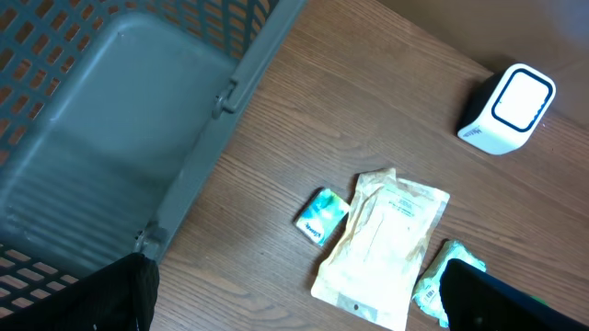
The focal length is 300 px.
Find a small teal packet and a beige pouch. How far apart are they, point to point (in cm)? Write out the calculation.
Small teal packet: at (326, 211), depth ≈ 44.0 cm
Beige pouch: at (369, 270), depth ≈ 43.6 cm
Offset in the image plane ≈ 10.8 cm
Depth offset = 44.0 - 43.6 = 0.4 cm
Total distance = sqrt(offset in the image plane^2 + depth offset^2) = sqrt(10.8^2 + 0.4^2) = 10.8 cm
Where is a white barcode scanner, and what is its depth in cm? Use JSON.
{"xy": [512, 99], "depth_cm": 45.9}
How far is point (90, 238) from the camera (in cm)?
39.3
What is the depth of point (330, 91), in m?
0.498
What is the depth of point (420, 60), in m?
0.531
